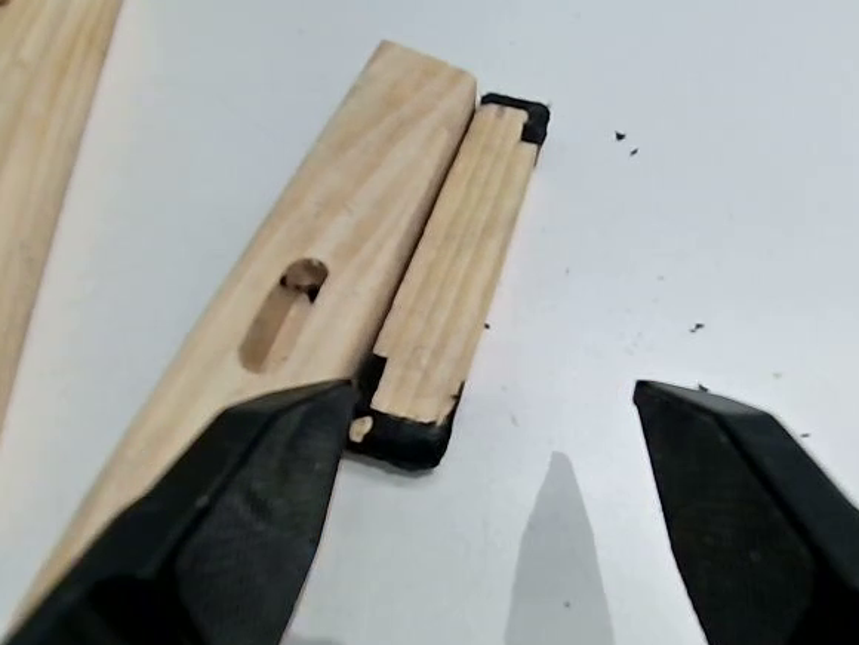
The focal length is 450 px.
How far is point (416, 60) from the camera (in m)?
0.148
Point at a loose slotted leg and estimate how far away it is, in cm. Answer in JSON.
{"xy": [350, 208], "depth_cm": 12.3}
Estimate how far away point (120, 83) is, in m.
0.159
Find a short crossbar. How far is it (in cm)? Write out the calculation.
Location: (452, 280)
Edges: (409, 266), (495, 293)
Span in pixels = sqrt((495 - 409)^2 + (293 - 266)^2) = 90 px
True span ≈ 2.5 cm
Distance from the camera = focal length * true span / span in pixels = 450 * 2.5 / 90 = 12.5 cm
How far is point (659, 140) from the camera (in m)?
0.164
